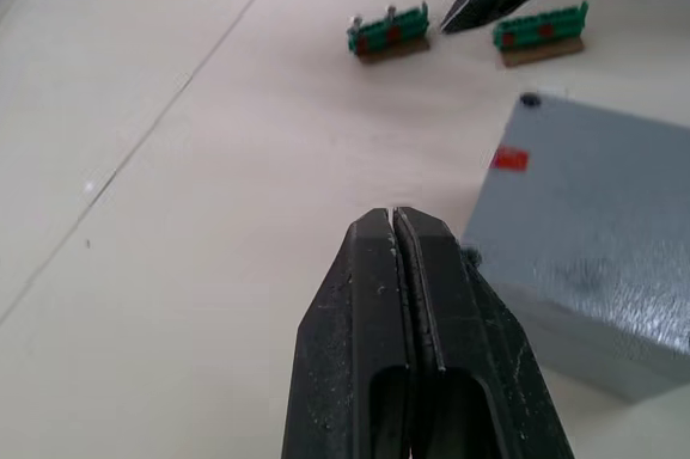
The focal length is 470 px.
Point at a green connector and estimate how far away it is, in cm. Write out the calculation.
Position in the image: (556, 25)
Edge pixels: (493, 40), (585, 18)
Size in pixels = √((585 − 493)² + (40 − 18)²) = 95 px
Actual size ≈ 4.7 cm
Depth = focal length × actual size ÷ size in pixels = 470 × 4.7 ÷ 95 = 23.3 cm
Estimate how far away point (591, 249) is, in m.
0.133
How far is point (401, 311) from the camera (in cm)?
6.4
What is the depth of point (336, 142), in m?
0.244
